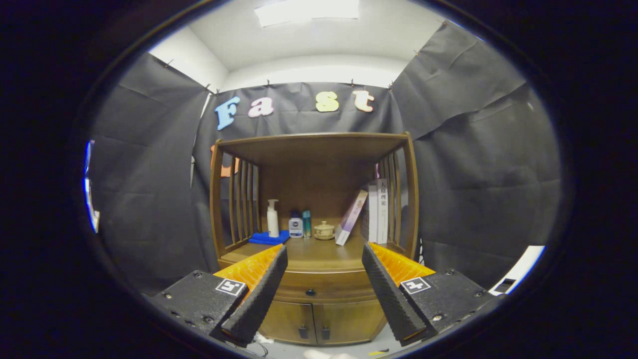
**What distance is the pump bottle located at column 272, row 218 from the camera at (inches)?**
Maybe 24.5 inches.

**What's the camera's distance to pixel column 371, row 101 (inches)?**
Pixel column 371, row 101 sits about 49.3 inches away.

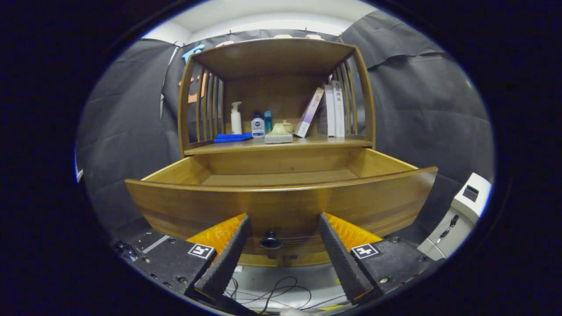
**What distance is the folded blue cloth located at column 232, row 138 from the camera at (inches)?**
Maybe 20.6 inches.

**What's the camera's distance to the slanted book located at column 309, row 112 (inches)?**
The slanted book located at column 309, row 112 sits about 19.9 inches away.

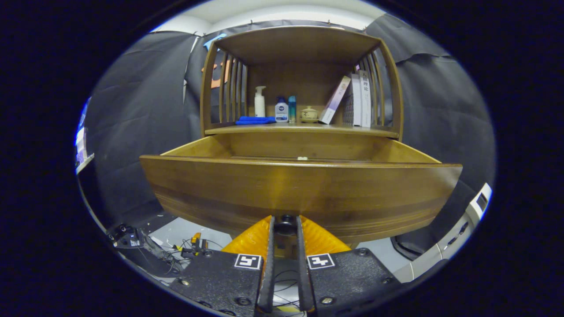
**What distance is the dark drawer knob located at column 285, row 228 from the camera at (inches)?**
Maybe 5.0 inches.

**What's the camera's distance to the white pump bottle located at column 260, row 101 (inches)?**
The white pump bottle located at column 260, row 101 sits about 21.9 inches away.

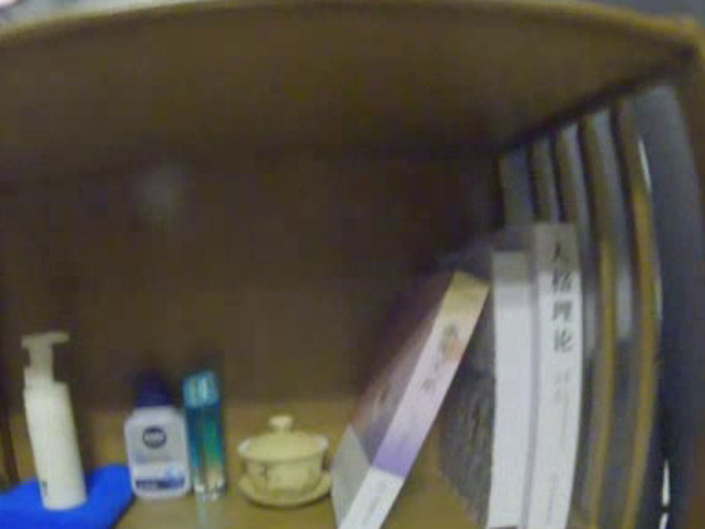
**What distance is the white pump bottle located at column 52, row 421 from the camera at (inches)?**
Maybe 17.9 inches.

**What's the camera's distance to the saucer located at column 288, row 502 (inches)?**
The saucer located at column 288, row 502 sits about 18.8 inches away.

